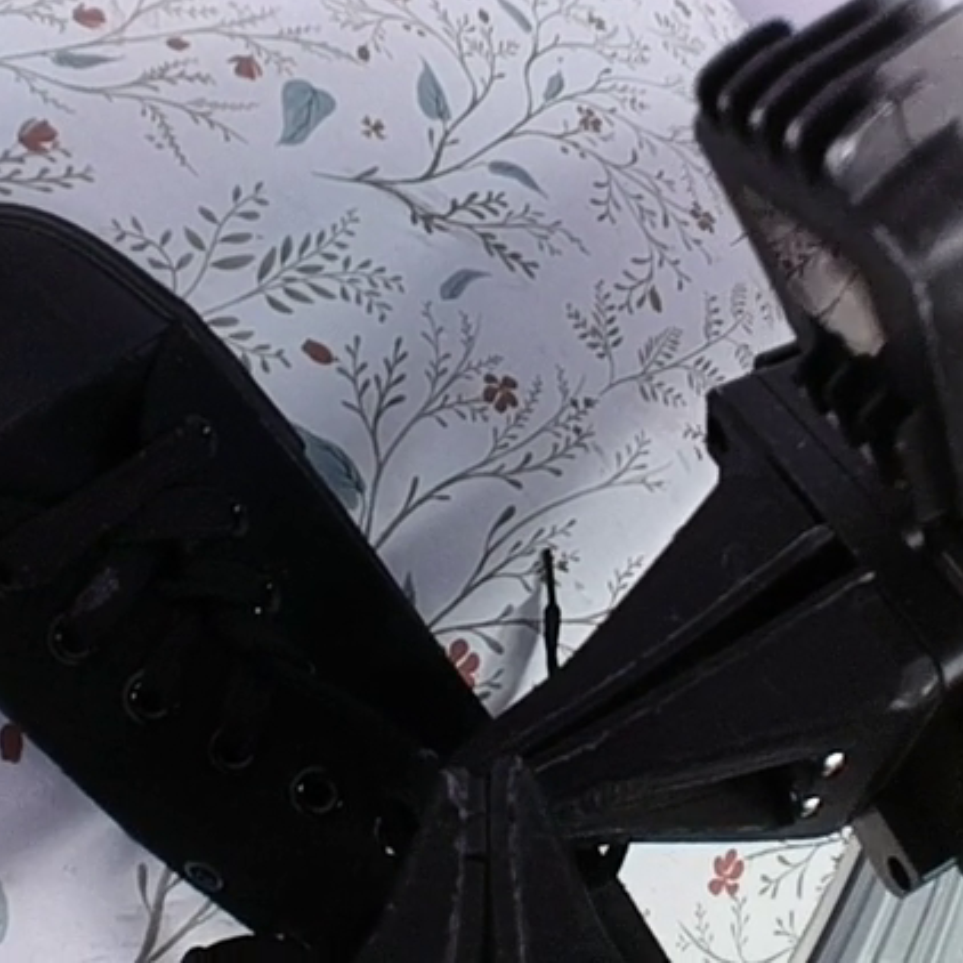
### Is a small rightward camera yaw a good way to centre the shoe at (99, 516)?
no

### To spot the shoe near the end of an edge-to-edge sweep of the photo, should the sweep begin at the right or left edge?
right

